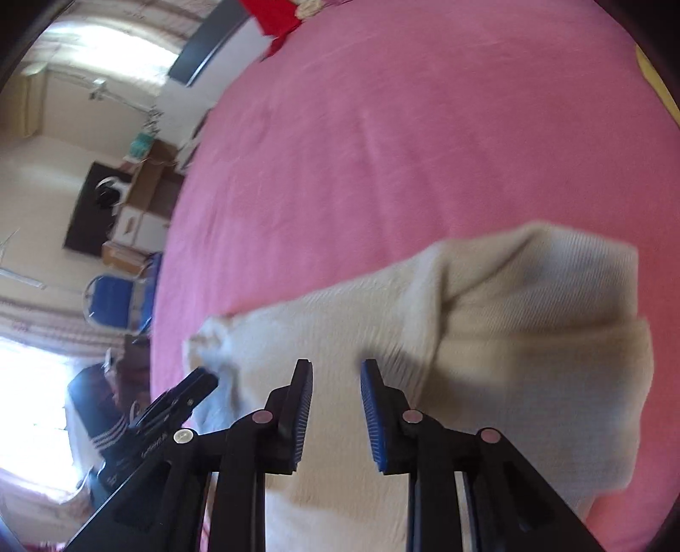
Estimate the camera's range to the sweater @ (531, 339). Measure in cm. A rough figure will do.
8

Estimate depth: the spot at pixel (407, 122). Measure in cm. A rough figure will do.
18

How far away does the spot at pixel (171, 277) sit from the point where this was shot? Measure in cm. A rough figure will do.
57

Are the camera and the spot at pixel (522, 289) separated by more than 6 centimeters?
yes

